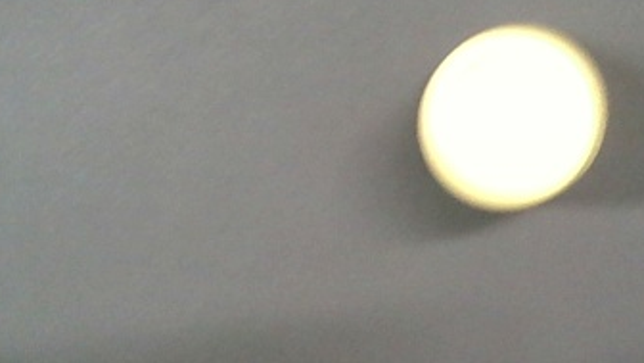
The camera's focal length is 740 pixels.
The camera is 32.7 centimetres above the table.
